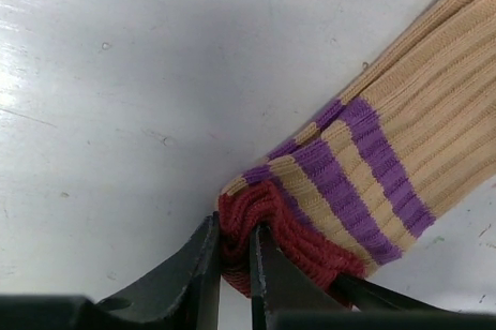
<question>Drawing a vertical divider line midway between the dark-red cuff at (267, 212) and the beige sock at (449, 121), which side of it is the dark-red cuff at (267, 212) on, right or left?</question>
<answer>Left.</answer>
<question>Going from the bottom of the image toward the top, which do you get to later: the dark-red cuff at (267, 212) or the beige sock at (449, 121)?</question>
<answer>The beige sock.</answer>
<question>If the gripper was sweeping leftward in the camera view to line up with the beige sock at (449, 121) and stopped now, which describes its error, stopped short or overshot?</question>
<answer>Overshot.</answer>
